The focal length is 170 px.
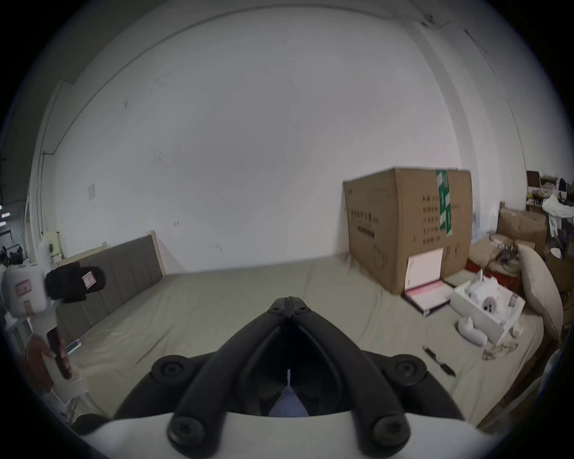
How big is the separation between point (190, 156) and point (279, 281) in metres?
1.07

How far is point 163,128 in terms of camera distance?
3.254 ft

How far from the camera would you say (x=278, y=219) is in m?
1.13

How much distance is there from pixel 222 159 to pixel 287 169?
46.3cm

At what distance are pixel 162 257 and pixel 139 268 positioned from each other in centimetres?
28.8

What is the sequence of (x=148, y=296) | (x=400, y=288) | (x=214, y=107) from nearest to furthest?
(x=400, y=288), (x=148, y=296), (x=214, y=107)

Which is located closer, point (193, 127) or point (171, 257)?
point (193, 127)

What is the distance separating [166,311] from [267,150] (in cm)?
111.8

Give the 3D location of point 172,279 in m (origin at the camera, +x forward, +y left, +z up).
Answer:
(1.052, 0.860, -0.375)

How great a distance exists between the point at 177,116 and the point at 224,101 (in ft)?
1.36

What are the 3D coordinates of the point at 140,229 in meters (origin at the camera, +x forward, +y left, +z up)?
(1.136, 1.296, -0.001)

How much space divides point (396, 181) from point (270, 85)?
112.7cm

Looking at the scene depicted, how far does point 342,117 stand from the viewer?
100.0 cm

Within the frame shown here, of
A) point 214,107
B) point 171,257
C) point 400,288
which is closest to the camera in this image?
point 400,288

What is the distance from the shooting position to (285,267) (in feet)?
3.51

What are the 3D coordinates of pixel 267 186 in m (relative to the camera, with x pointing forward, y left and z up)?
(1.095, 0.129, 0.290)

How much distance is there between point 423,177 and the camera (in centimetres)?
48.5

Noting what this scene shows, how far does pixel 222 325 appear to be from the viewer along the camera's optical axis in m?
0.55

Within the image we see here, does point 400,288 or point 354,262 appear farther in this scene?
point 354,262

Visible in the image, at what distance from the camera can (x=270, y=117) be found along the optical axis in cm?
100.8

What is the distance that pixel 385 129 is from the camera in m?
1.00

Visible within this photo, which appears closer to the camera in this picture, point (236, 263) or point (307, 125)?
point (307, 125)

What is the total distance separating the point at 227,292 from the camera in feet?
2.68
